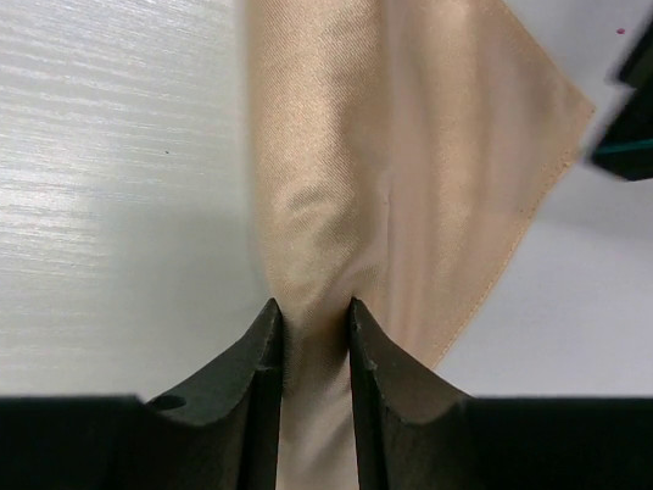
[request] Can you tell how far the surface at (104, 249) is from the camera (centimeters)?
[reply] 13 centimeters.
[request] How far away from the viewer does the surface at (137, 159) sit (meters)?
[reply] 0.13 meters.
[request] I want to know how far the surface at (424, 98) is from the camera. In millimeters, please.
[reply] 154 millimeters.
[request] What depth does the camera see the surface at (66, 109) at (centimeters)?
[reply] 12 centimeters.
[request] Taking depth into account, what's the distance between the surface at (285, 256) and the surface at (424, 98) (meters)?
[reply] 0.07 meters.
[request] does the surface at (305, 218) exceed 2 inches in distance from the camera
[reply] Yes.
